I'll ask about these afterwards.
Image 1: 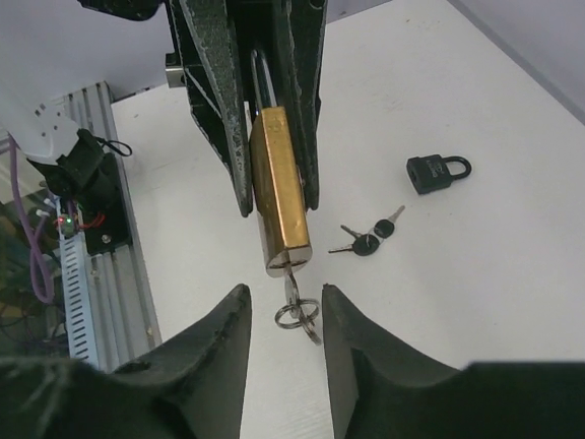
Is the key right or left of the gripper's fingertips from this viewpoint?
right
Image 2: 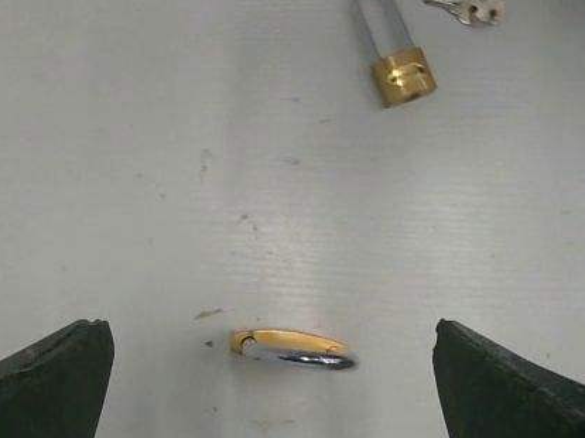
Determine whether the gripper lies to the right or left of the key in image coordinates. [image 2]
left
